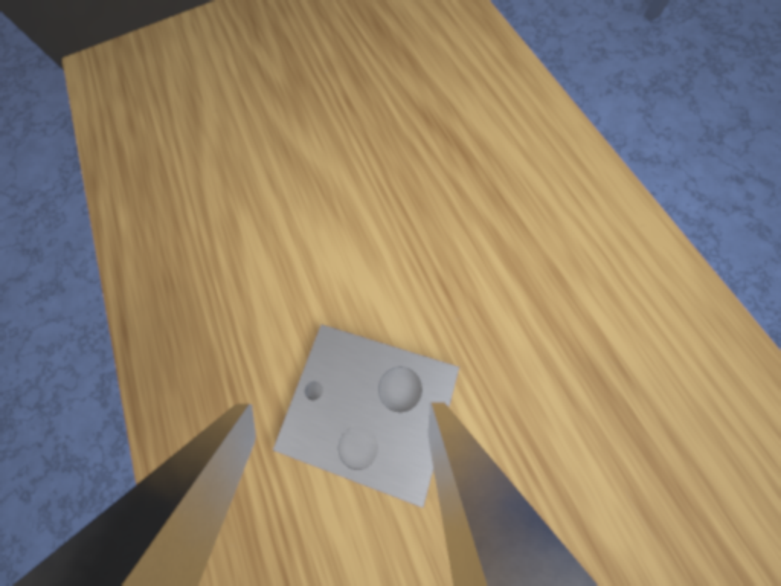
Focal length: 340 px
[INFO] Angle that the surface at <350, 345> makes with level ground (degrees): 0
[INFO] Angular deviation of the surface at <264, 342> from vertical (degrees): 90
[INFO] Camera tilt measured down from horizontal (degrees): 72
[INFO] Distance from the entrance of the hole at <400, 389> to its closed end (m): 0.01
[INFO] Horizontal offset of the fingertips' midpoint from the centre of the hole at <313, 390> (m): 0.07
